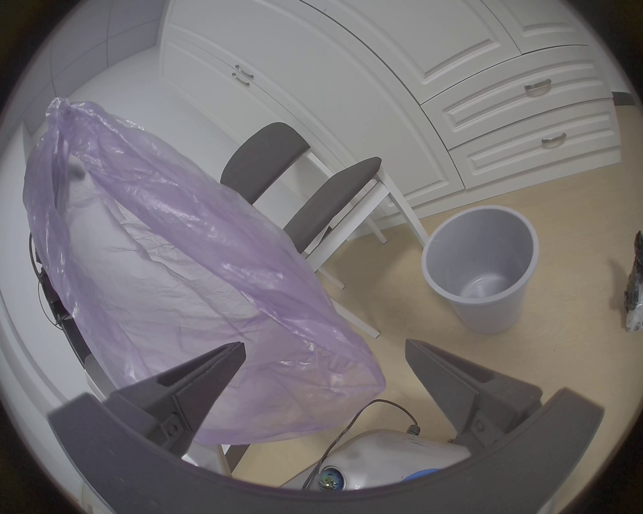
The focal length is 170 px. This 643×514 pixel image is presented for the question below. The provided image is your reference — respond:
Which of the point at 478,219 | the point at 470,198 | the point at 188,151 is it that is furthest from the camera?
the point at 188,151

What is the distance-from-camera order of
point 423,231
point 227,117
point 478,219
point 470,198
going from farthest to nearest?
1. point 227,117
2. point 470,198
3. point 423,231
4. point 478,219

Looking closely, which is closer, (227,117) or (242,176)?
(242,176)

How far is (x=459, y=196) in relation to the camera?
581mm

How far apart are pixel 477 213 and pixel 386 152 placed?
0.441 m

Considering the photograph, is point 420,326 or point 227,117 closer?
point 420,326

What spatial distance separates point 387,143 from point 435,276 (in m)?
0.522

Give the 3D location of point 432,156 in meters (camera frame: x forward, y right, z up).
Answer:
(0.515, 0.407, 0.372)

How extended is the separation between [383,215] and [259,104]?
2.682 ft

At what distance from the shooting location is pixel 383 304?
0.641 m

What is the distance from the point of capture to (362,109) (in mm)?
492

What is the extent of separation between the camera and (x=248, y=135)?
77.6 cm

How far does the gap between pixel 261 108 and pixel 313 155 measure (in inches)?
13.95

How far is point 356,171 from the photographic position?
0.406 meters

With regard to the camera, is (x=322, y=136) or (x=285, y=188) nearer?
(x=322, y=136)

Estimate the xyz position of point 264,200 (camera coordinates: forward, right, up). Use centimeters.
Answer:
(112.3, -39.3, 39.2)

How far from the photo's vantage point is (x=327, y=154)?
28.25 inches

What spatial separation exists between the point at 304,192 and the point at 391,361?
93.1 centimetres

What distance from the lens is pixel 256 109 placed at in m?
0.627

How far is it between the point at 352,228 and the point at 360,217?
3.6cm

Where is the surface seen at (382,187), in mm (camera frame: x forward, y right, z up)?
(406, 155, 176)

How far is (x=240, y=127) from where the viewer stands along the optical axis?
745 mm

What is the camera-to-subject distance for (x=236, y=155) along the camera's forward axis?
60.4 centimetres
